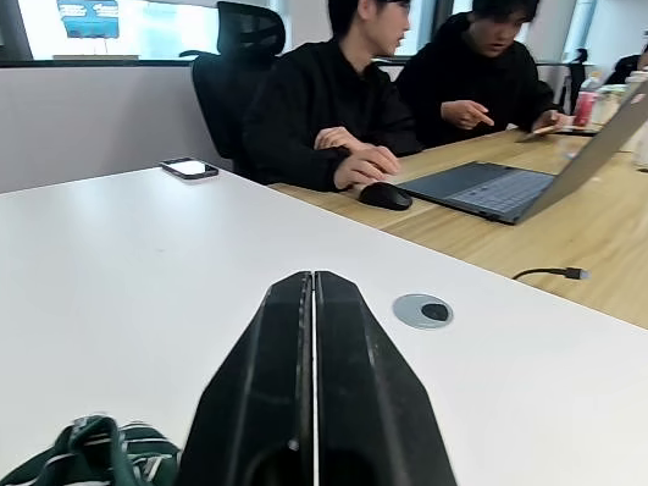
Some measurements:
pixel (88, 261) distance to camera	43 cm
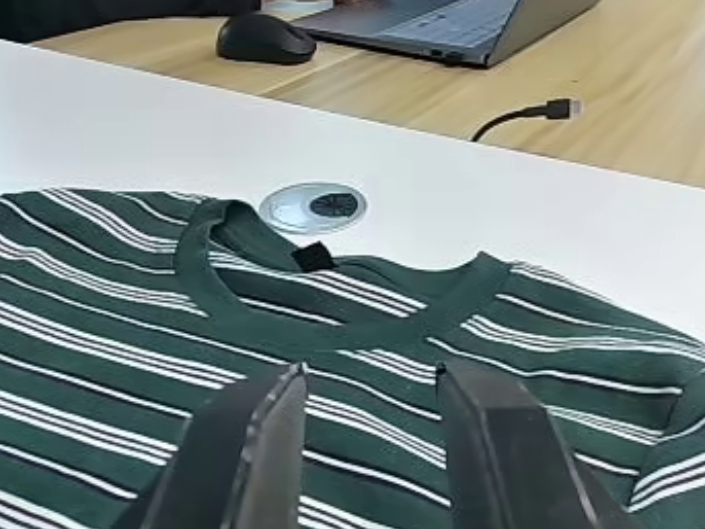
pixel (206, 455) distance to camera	7 cm
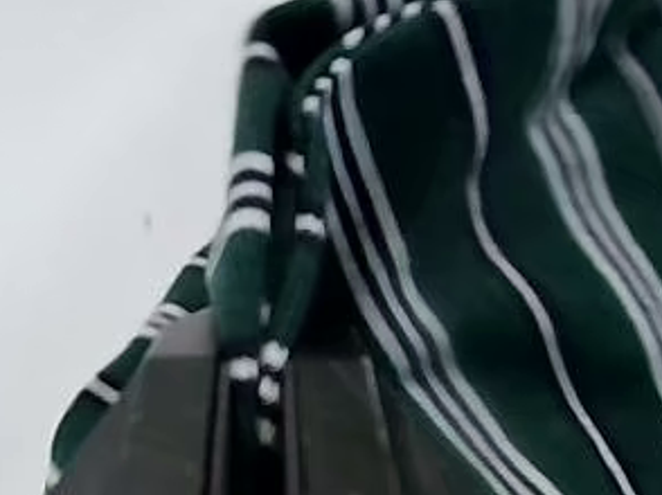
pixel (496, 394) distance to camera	12 cm
